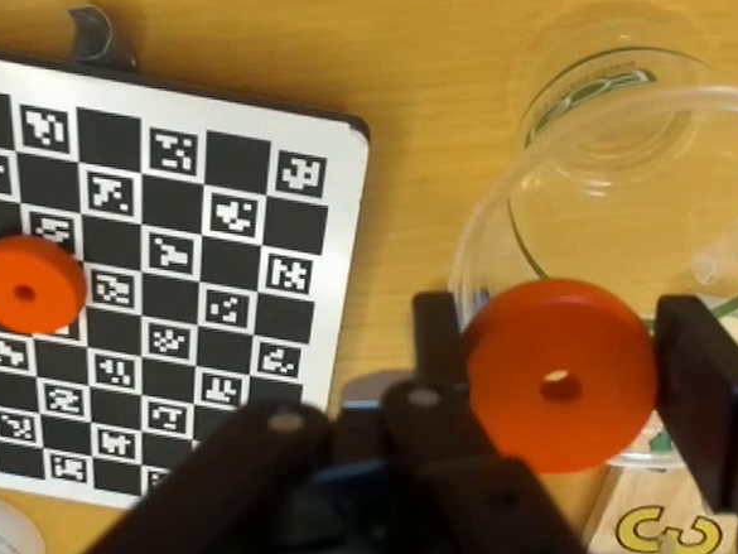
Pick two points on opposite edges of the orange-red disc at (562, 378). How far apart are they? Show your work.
Actual span ~ 3.5 cm
Opposite edges: (551, 277), (573, 473)
Span in pixels = sqrt((573 - 551)**2 + (473 - 277)**2) = 197 px
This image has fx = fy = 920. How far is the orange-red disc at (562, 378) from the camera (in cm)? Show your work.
Depth = focal length * actual span / span in pixels = 920 * 3.5 / 197 = 16.3 cm
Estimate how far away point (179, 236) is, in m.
0.31
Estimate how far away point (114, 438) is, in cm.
36.6
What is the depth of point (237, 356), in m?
0.34
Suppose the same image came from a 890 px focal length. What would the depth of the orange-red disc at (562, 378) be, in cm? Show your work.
Depth = focal length * actual span / span in pixels = 890 * 3.5 / 197 = 15.8 cm
